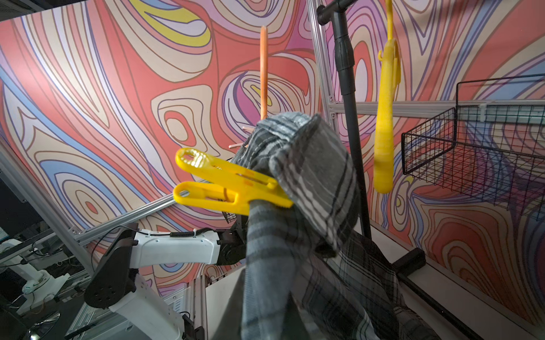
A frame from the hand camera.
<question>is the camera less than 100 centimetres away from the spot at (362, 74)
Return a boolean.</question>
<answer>true</answer>
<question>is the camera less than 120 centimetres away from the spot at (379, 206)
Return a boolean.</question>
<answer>true</answer>
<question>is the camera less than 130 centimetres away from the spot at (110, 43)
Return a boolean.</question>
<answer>true</answer>
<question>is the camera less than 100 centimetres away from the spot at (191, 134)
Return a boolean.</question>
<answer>true</answer>
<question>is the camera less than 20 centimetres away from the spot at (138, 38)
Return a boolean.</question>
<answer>false</answer>
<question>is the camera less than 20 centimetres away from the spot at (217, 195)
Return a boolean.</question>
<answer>true</answer>
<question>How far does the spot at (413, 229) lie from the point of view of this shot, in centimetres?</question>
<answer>66.0 centimetres</answer>
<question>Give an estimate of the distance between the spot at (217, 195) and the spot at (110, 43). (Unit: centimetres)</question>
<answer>69.4 centimetres</answer>
